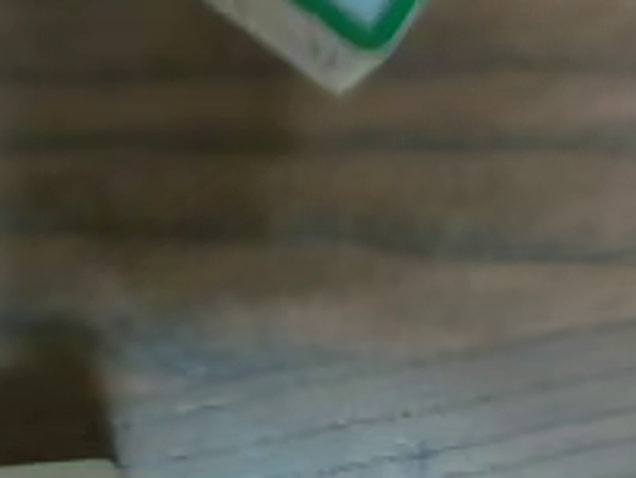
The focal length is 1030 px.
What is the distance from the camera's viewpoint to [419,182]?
0.163 meters

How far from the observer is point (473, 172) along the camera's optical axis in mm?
164

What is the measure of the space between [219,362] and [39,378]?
0.091ft

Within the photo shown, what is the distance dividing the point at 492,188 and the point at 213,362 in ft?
0.169

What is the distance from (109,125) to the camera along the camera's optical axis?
0.157m

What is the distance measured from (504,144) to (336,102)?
27 mm

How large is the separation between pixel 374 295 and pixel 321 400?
18mm

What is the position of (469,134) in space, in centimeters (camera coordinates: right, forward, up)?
(2.4, 16.4, 1.6)

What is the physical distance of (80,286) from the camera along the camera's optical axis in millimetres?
156

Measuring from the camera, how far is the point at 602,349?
167mm

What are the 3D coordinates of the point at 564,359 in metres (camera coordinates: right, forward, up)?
(0.040, 0.166, -0.020)

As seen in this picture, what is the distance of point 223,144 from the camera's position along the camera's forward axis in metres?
0.159

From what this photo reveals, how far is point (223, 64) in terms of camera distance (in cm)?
15.9

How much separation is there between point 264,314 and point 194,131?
0.098 ft

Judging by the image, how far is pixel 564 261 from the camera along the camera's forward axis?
16.6 cm

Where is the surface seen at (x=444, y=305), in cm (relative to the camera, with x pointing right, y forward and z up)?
(2.0, 16.3, -1.1)

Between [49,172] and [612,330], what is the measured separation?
0.092m

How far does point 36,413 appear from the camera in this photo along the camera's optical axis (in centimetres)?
15.5
